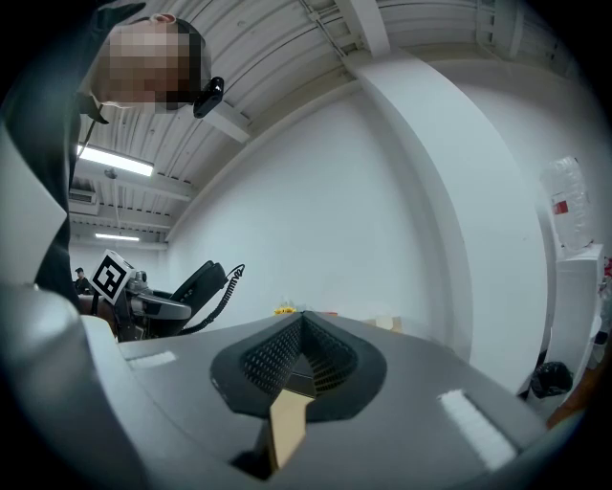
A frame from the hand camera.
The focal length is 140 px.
The estimated depth of point (x=323, y=277) from the camera is 0.95 metres.
The camera sees point (x=217, y=269) at a depth of 0.25 metres.
Point (x=379, y=233) is at a depth of 0.81 metres.
The 3D distance between point (x=323, y=277) and point (x=217, y=269) comes to 0.78 metres.
Point (x=417, y=192) sits 0.70 metres from the camera.
